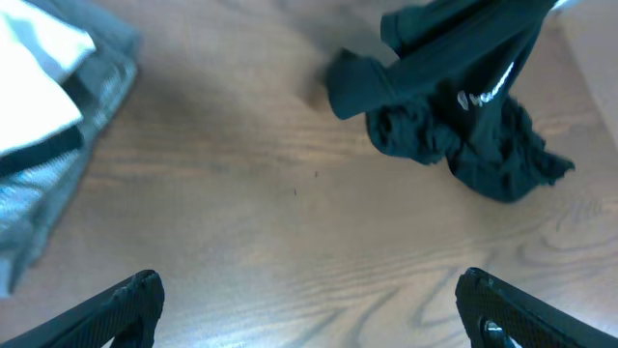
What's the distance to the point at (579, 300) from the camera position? 535 mm
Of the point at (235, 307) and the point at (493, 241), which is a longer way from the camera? the point at (493, 241)
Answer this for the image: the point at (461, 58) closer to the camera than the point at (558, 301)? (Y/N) Y
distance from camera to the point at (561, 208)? 589 mm
